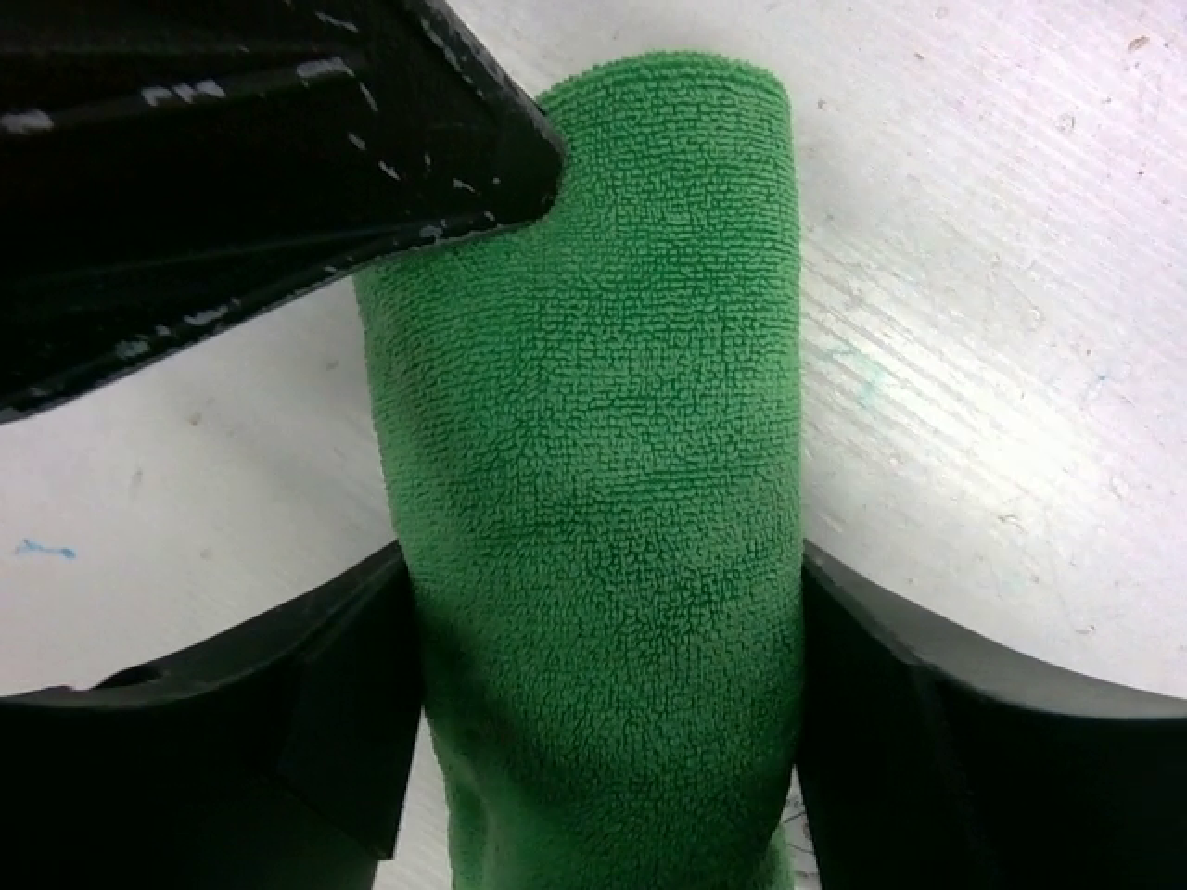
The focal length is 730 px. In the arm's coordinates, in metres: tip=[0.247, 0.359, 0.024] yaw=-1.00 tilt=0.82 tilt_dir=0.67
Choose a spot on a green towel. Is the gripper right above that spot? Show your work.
Green towel: at (583, 371)
Where the gripper would land: (601, 544)
Offset right in the image: about 0.003 m
Offset up in the image: about 0.033 m
Image right, in the arm's axes = (cos(yaw), sin(yaw)) = (cos(-1.00), sin(-1.00)) = (0.540, -0.841)
Image up, in the arm's axes = (-sin(yaw), cos(yaw)) = (0.841, 0.540)
Move = offset right * image right + offset up * image up = 0.003 * (0.540, -0.841) + 0.033 * (0.841, 0.540) = (0.029, 0.015) m
New position = tip + move = (0.247, 0.359) + (0.029, 0.015) = (0.276, 0.374) m
Distance to move = sqrt(0.029^2 + 0.015^2) = 0.033 m
Lined up (within 0.02 m)? 0.033 >= 0.02, so no
